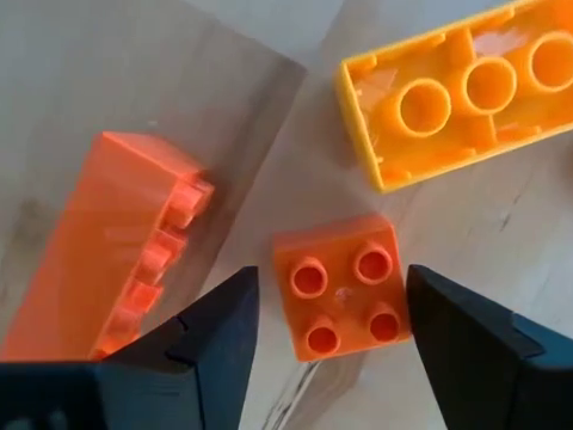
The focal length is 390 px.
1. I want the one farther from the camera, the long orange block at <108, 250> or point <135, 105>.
point <135, 105>
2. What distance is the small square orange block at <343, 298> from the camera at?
approx. 9.7 centimetres
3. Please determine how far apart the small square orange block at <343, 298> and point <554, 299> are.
approx. 7.3 centimetres
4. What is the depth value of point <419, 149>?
approx. 9.3 centimetres
